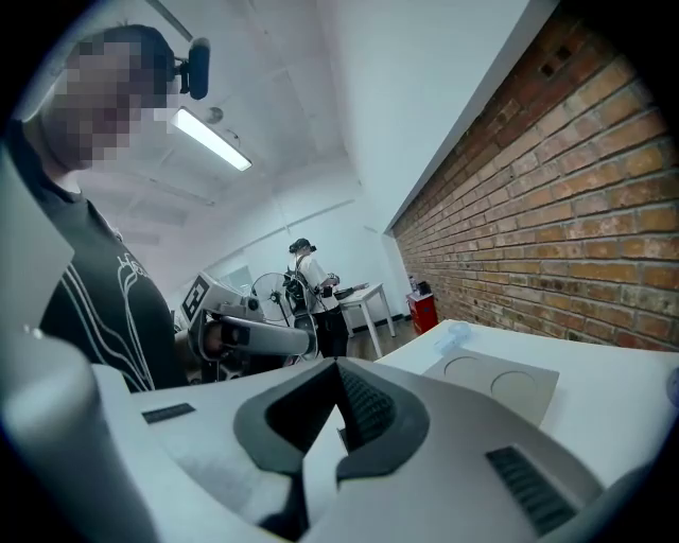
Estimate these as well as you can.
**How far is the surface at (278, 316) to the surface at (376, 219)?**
Close to 219cm.

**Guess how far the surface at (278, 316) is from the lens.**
It's roughly 248cm from the lens.

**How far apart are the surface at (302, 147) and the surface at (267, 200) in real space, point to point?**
About 108cm, straight-line.

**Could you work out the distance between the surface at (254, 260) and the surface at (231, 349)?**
292cm or so.

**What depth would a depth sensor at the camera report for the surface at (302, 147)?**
Roughly 217cm.

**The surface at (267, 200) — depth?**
About 254cm from the camera.

